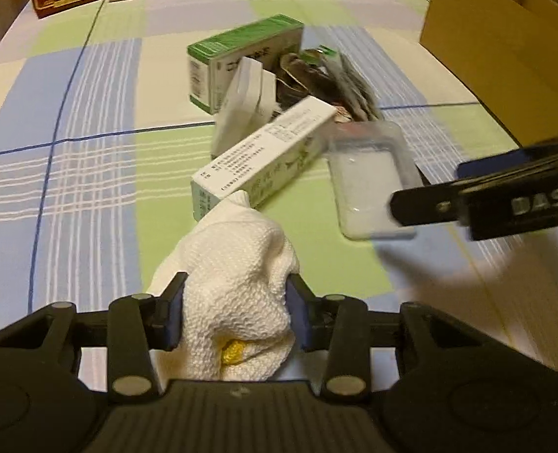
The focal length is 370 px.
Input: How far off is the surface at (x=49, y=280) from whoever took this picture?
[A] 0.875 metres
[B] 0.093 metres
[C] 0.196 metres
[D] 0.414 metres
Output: C
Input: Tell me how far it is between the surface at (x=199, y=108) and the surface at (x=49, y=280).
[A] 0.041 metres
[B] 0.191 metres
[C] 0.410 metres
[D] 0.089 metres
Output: B
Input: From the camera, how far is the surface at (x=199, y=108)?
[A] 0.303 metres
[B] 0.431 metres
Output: A
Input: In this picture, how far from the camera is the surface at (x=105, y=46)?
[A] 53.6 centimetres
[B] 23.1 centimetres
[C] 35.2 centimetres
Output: C
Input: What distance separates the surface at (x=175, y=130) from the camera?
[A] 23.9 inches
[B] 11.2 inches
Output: B
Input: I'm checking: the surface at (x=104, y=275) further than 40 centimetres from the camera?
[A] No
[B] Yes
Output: A
